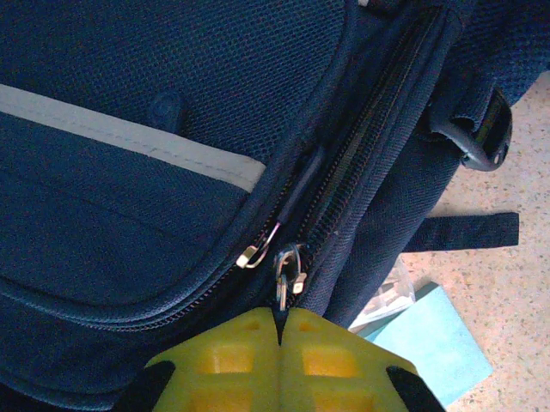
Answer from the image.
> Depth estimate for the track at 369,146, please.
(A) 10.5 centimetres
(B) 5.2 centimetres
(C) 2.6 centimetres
A
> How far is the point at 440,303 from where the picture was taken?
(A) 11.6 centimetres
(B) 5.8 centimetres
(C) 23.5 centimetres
C
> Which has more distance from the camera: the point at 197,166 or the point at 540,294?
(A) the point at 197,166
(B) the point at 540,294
B
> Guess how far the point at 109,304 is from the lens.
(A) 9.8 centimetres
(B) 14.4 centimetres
A
